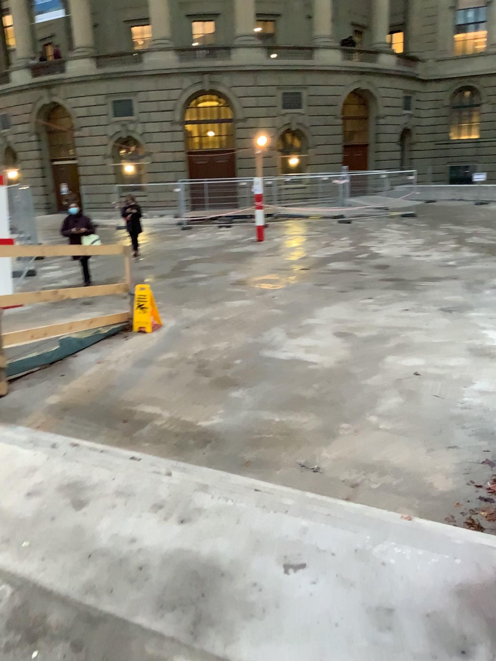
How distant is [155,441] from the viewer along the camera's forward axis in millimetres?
4496

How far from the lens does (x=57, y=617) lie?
5.64 feet

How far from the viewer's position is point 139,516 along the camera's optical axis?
222cm

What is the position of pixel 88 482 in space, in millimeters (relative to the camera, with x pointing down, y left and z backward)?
(720, 717, -2469)

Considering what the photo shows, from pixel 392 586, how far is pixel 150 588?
79 centimetres

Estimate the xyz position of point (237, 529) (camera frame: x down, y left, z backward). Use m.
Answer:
(0.78, 0.04, -2.08)

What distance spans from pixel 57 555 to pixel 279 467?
2.28 m

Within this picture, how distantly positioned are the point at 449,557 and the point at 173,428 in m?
3.12

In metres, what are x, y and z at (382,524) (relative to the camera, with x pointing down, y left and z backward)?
(0.83, -0.56, -2.25)

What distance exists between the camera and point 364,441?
435 centimetres

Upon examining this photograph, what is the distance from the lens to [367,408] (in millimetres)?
4914

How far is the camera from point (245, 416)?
4.89m

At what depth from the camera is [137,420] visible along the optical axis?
487 cm

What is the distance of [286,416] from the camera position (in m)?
4.85

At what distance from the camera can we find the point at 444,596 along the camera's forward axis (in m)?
1.72

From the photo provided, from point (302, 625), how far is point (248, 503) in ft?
2.31

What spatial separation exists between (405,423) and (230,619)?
127 inches
